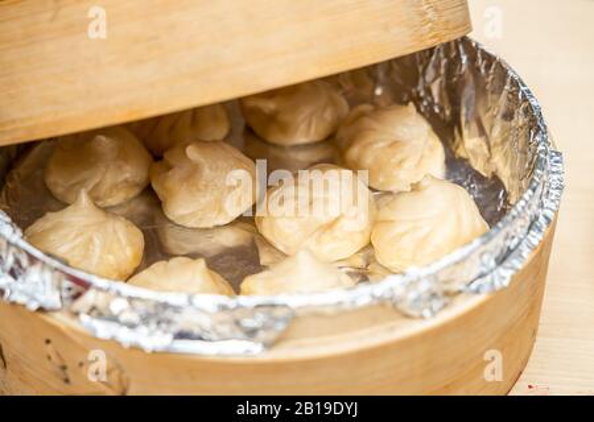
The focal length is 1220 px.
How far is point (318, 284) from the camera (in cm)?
51.1
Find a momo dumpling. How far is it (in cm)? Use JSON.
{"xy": [90, 239], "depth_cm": 55.9}
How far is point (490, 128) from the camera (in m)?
0.63
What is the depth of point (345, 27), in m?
0.50
